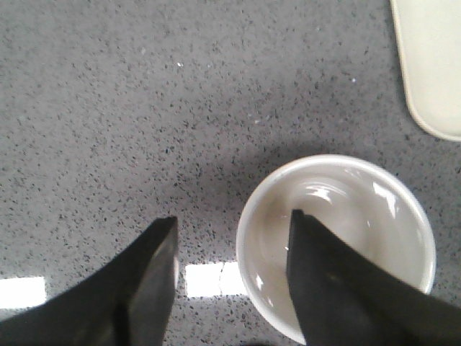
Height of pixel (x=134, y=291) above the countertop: 8 inches.
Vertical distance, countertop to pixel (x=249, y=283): 3 inches.
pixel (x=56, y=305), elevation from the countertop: 8 inches.
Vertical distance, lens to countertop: 11 inches.
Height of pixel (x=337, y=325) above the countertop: 7 inches.
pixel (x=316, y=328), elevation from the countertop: 7 inches.
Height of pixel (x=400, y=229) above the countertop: 3 inches.
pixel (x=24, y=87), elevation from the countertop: 0 inches.
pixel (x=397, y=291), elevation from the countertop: 8 inches.
